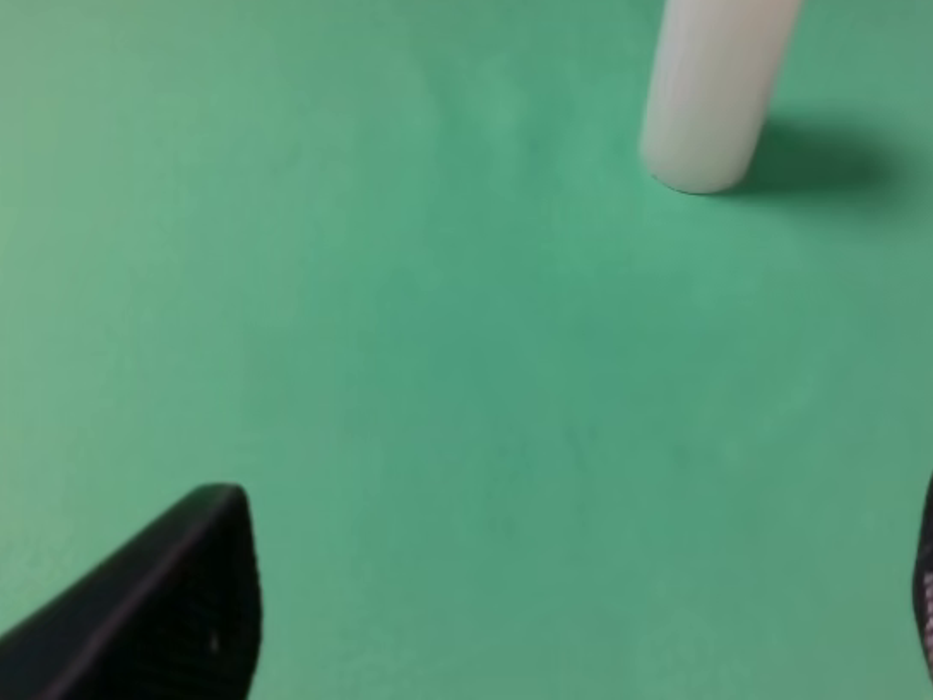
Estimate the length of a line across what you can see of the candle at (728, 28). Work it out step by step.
True size: about 4.4 cm
Endpoints: (663, 16), (788, 40)
Apparent size = sqrt((788 - 663)^2 + (40 - 16)^2) = 127 px
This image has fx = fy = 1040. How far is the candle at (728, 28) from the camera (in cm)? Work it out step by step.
Depth = focal length * true size / apparent size = 1040 * 4.4 / 127 = 36.0 cm
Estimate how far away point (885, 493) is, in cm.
33.9
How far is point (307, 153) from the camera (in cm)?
43.0
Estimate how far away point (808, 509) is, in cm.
33.4
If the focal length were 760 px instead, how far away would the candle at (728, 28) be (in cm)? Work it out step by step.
Depth = focal length * true size / apparent size = 760 * 4.4 / 127 = 26.3 cm
